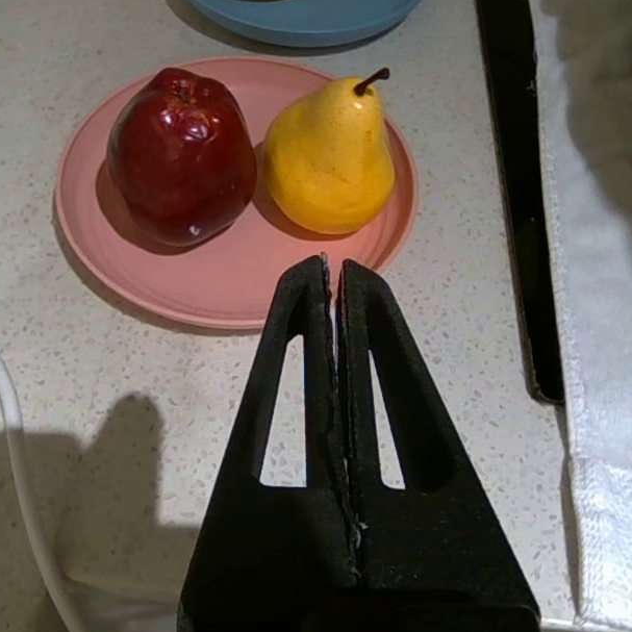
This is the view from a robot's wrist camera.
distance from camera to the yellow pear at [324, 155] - 33.6cm
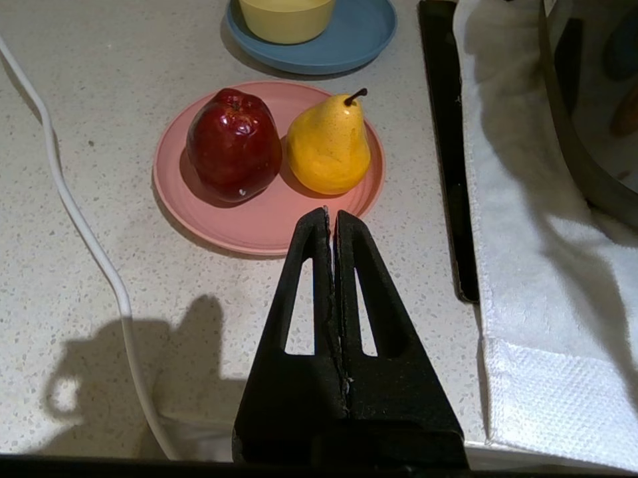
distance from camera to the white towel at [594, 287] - 33.8cm
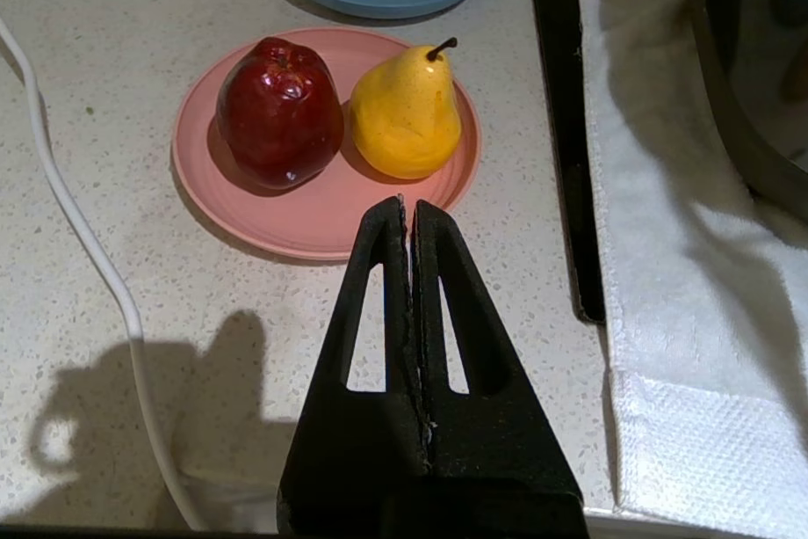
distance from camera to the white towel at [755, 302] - 33.6cm
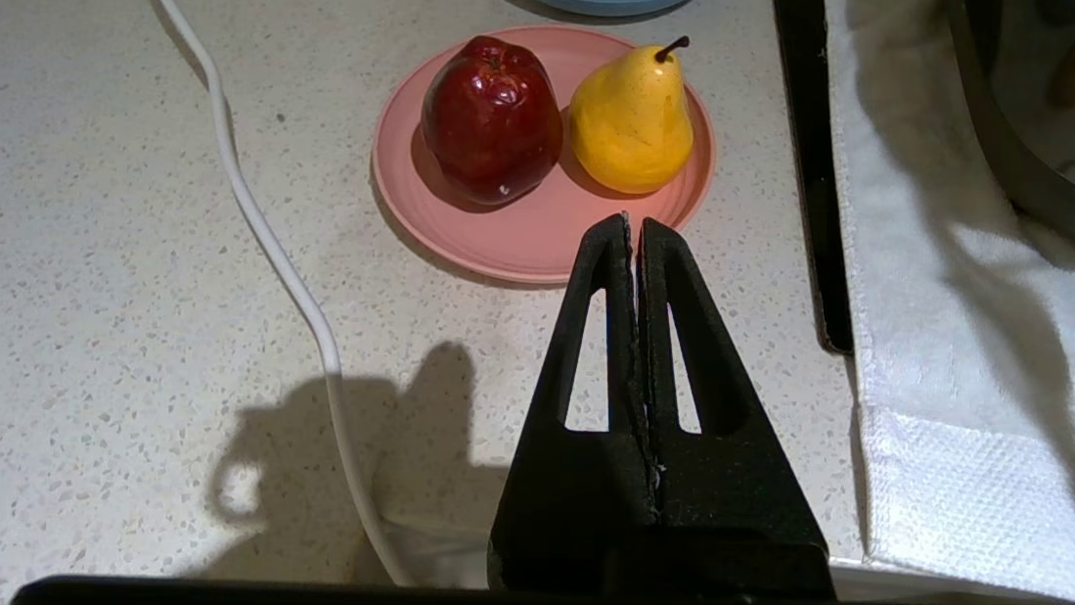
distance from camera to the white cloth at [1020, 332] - 33.7cm
